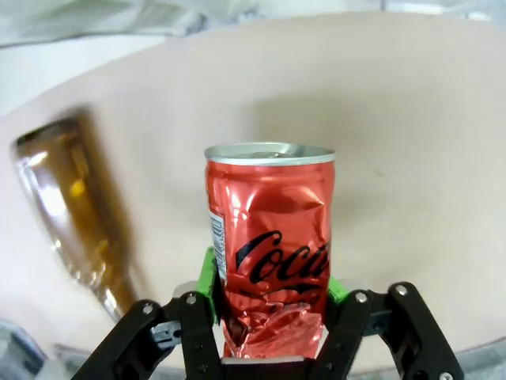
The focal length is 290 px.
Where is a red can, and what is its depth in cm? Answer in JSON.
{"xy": [271, 189], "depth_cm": 9.3}
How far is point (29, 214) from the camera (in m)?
0.191
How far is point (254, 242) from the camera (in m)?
0.098
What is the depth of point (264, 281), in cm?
10.1
